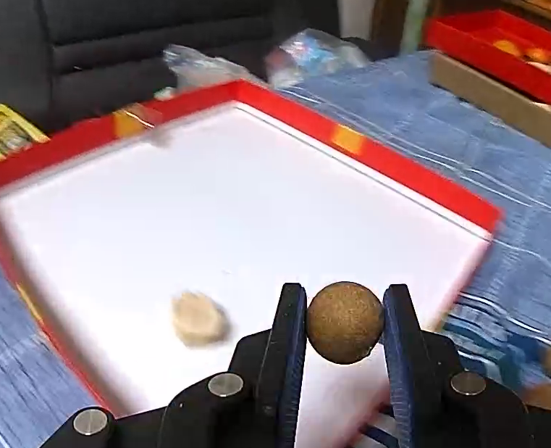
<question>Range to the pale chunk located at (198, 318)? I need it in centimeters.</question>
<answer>20.8cm</answer>
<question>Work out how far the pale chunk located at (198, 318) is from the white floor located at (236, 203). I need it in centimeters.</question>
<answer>10.9cm</answer>
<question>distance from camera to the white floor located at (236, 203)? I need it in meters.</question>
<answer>0.300m</answer>
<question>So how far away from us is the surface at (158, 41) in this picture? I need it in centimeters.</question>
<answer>105.2cm</answer>
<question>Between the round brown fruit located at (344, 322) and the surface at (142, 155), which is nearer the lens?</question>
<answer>the round brown fruit located at (344, 322)</answer>
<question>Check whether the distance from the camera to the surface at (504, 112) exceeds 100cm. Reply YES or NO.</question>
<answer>NO</answer>
